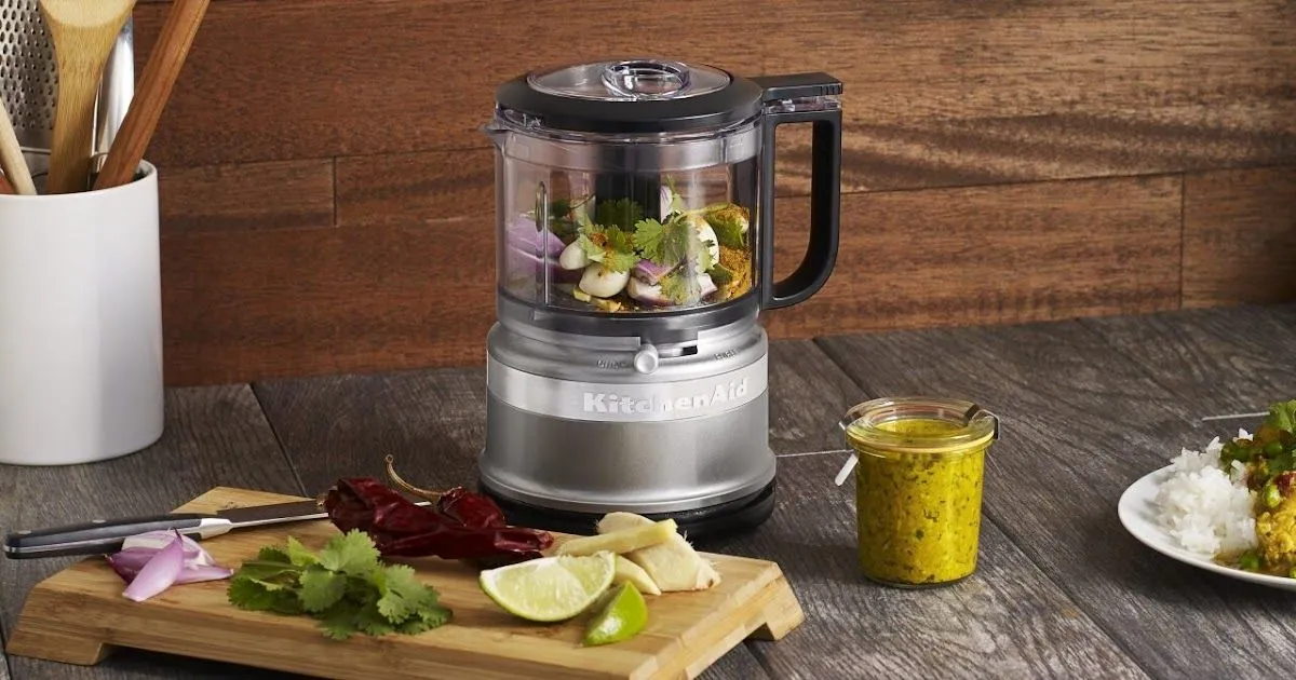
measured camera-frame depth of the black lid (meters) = 1.41
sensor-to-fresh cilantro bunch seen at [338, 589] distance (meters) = 1.30
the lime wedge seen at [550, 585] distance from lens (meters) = 1.29
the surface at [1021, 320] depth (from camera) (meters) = 1.89
